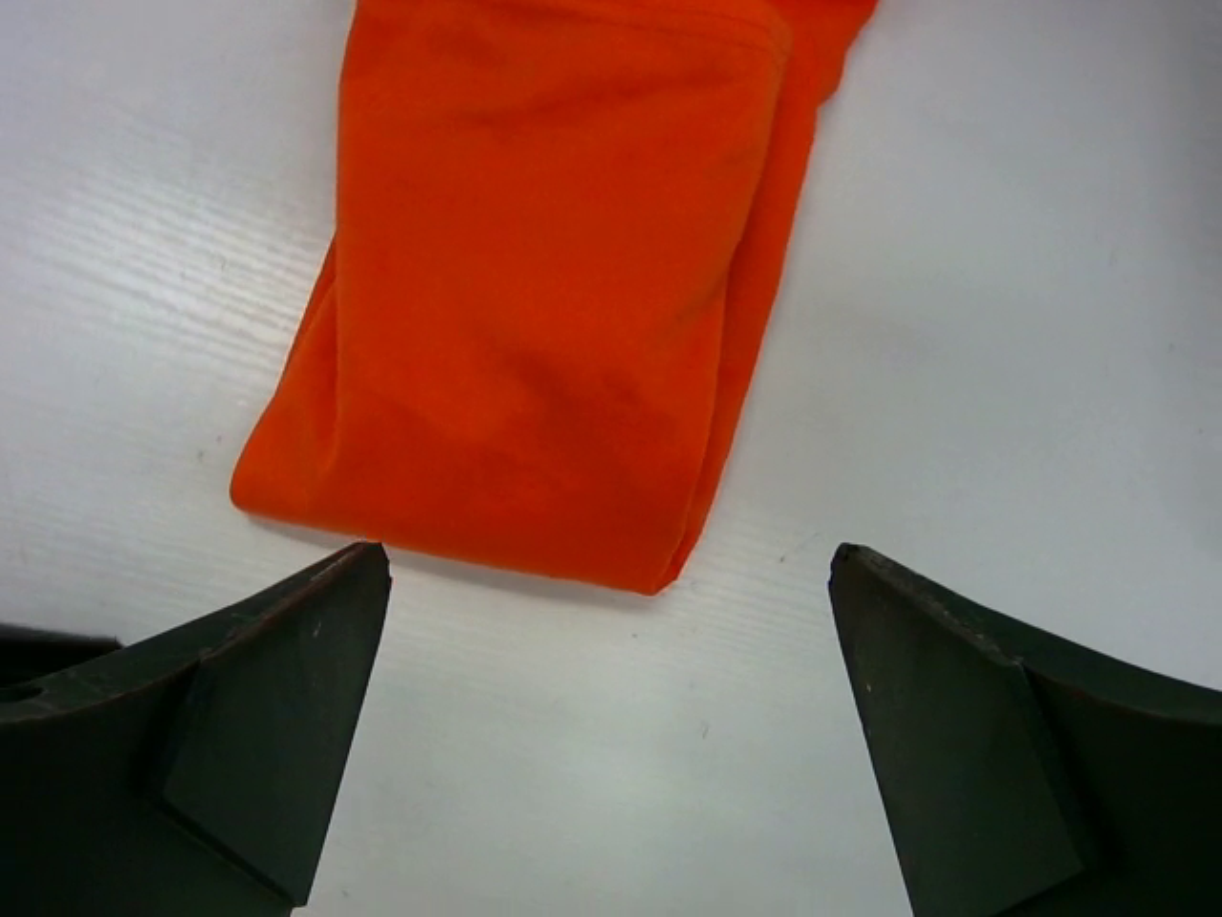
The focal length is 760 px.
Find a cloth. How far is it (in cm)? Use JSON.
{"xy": [510, 392], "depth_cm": 21.8}
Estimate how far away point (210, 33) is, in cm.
26.1
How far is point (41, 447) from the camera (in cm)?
23.2
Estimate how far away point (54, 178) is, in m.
0.244
